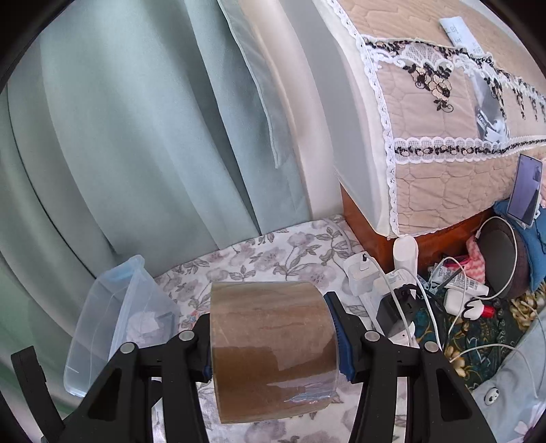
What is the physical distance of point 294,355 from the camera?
75mm

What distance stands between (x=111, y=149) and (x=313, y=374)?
460mm

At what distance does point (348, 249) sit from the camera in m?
0.420

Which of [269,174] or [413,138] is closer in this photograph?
[413,138]

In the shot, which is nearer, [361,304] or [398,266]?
[398,266]

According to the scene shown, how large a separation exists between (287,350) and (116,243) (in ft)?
1.813

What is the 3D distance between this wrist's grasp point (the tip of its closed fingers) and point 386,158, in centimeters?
22.6

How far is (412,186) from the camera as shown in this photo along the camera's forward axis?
0.809 ft

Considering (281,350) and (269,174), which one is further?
(269,174)

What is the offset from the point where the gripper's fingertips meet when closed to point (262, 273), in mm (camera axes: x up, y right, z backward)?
(-36, -32, -322)

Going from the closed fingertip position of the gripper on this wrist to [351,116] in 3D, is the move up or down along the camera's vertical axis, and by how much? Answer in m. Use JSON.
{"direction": "up", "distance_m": 0.204}

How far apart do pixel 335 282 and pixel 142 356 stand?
0.352 meters

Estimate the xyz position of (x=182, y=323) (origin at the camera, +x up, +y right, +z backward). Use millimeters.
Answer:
(-188, -211, -411)

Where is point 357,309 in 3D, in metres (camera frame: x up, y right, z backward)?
(-0.116, 0.135, -0.319)

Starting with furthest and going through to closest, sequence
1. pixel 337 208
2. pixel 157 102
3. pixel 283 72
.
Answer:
pixel 337 208, pixel 283 72, pixel 157 102

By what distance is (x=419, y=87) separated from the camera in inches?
6.28

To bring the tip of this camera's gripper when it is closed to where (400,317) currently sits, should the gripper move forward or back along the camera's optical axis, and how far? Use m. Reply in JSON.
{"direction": "forward", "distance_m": 0.072}

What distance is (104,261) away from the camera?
0.425 m

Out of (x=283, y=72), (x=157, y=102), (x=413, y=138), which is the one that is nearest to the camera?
(x=413, y=138)

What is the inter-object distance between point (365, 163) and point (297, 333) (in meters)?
0.258

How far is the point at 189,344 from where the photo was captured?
7.2 centimetres

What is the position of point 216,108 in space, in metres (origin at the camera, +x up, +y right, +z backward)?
(0.235, -0.108, -0.311)

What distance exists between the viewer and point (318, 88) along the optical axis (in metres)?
0.298

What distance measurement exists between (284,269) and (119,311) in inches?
17.64

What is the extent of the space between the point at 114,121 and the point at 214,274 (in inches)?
16.37

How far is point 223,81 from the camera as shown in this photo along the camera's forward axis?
25.6cm

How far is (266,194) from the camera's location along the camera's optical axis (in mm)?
444
